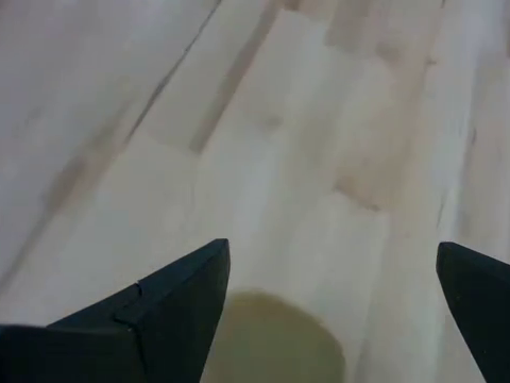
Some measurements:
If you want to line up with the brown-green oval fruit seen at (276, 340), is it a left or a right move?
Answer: Left
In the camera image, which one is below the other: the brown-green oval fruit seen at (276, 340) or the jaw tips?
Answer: The brown-green oval fruit seen at (276, 340)
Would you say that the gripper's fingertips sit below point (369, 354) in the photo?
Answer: No
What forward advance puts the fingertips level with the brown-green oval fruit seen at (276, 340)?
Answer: 52 mm
